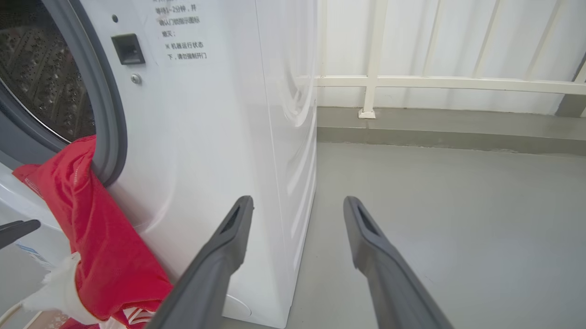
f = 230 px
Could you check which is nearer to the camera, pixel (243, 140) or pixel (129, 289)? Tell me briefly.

Looks like pixel (243, 140).

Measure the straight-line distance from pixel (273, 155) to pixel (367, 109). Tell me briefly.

Roughly 92.0 centimetres.

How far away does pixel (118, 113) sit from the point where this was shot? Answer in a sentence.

I'd say 23.0 centimetres.

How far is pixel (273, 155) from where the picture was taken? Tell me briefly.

26.0 centimetres or so.

